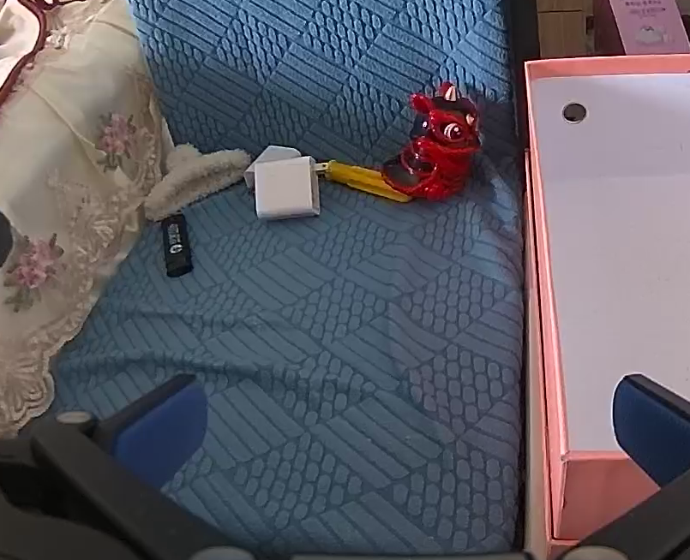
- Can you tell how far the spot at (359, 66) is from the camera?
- 53.2 centimeters
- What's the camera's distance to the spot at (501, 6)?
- 46.3 centimeters
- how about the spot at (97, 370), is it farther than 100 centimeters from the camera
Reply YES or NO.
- NO
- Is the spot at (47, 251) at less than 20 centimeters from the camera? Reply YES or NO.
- NO
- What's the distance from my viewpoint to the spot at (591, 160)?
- 50.3 centimeters
